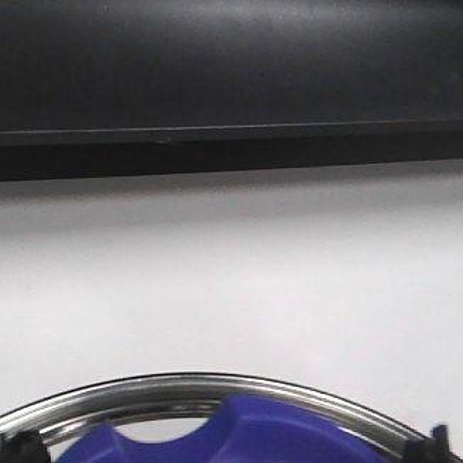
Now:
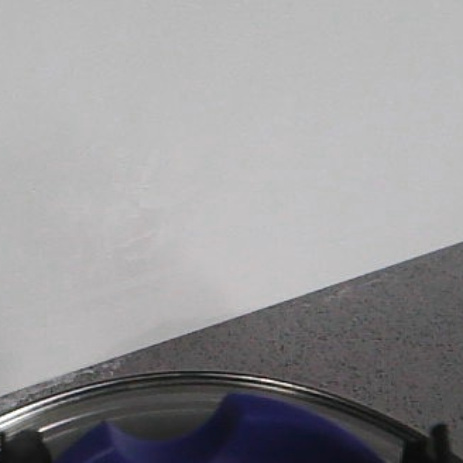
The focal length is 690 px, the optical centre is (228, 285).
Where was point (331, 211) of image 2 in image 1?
out of view
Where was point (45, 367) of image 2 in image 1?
out of view
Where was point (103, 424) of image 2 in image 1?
on the gripper
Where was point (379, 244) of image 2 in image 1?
out of view
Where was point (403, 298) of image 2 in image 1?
out of view
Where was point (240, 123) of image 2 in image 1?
out of view
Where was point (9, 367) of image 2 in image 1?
out of view
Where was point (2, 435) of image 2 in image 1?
on the gripper
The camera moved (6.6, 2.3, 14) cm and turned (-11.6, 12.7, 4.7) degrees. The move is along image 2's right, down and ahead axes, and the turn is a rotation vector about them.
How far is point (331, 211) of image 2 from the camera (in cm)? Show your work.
Same point in image 1: out of view, so can't triangulate
Depth by eye: about 48.4 cm
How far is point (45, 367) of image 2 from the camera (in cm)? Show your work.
Same point in image 1: out of view, so can't triangulate
Depth by eye: about 42.4 cm
